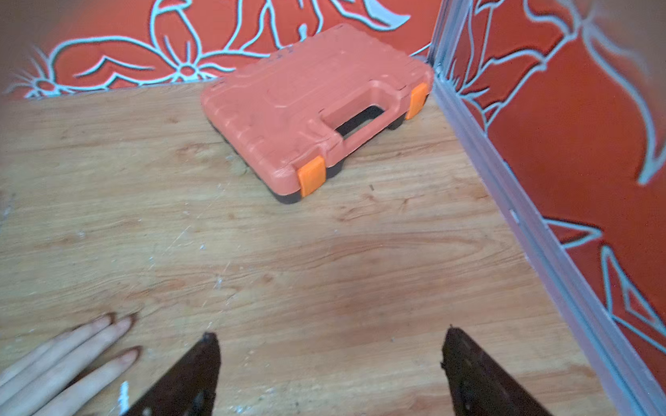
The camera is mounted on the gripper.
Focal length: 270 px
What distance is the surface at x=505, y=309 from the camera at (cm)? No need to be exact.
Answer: About 25 centimetres
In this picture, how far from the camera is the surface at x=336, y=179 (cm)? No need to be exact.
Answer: About 34 centimetres
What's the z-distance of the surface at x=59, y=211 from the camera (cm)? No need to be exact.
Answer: About 31 centimetres
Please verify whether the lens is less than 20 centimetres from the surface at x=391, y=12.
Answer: No
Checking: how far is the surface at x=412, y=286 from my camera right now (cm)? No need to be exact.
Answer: About 27 centimetres
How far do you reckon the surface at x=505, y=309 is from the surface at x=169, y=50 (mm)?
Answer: About 602 millimetres
